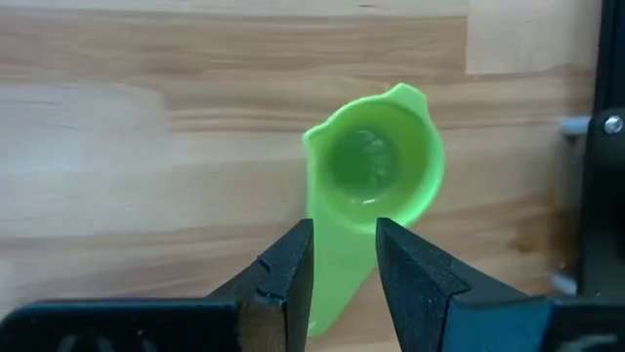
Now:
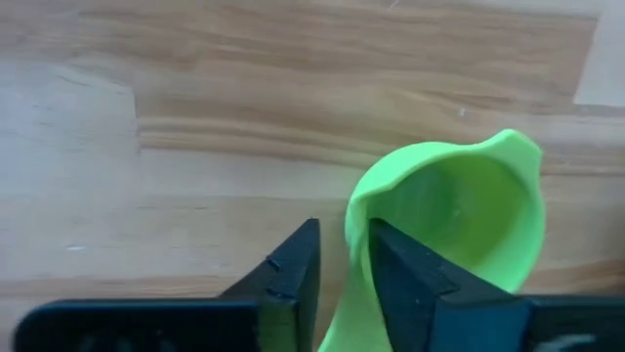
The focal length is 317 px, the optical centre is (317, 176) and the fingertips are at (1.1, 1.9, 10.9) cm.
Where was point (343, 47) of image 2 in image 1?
[299, 53]
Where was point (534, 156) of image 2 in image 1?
[422, 100]
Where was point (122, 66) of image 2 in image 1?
[154, 80]
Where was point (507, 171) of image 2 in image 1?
[407, 113]
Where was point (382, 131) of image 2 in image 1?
[332, 105]
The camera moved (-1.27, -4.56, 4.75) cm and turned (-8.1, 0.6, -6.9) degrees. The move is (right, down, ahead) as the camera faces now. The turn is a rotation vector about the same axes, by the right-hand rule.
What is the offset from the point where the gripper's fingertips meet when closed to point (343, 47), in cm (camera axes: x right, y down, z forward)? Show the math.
In image 1: (299, 53)
Lens distortion: small
Without the rotation = (299, 53) rotated by (8.1, -0.6, 6.9) degrees = (313, -4)
Shift in y = -4 - 47 = -51 px
Pixels from centre = -4 - 176 = -180 px
Depth = (focal length × move down - pixels from centre × move ahead) / shift = (317 × (-4.56) - (-180) × 4.75) / (-51) = (-1445.52 - (-855)) / (-51) = -590.52 / (-51) = 11.6 cm
Right of the camera = (x - centre x) × depth / focal length = (343 - 317) × 11.6 / 317 = 1.0 cm
Down from the camera = (y - centre y) × depth / focal length = (47 - 176) × 11.6 / 317 = -4.7 cm
Offset = (right, down, depth) - fingertips = (1.0, -4.7, 11.6) - (1.1, 1.9, 10.9) = (-0.1, -6.6, 0.7) cm
Between the fingers? no
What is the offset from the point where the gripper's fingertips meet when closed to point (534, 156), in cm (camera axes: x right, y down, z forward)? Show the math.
In image 1: (422, 100)
Lens distortion: small
Without the rotation = (422, 100) rotated by (8.1, -0.6, 6.9) degrees = (434, 65)
Shift in x = 434 - 534 = -100 px
Pixels from centre = 434 - 317 = 117 px
Depth = (focal length × move right - pixels from centre × move ahead) / shift = (317 × (-1.27) - 117 × 4.75) / (-100) = (-402.59 - 555.75) / (-100) = -958.34 / (-100) = 9.6 cm
Right of the camera = (x - centre x) × depth / focal length = (534 - 317) × 9.6 / 317 = 6.6 cm
Down from the camera = (y - centre y) × depth / focal length = (156 - 176) × 9.6 / 317 = -0.6 cm
Offset = (right, down, depth) - fingertips = (6.6, -0.6, 9.6) - (1.1, 1.9, 10.9) = (5.5, -2.5, -1.3) cm
Between the fingers? no
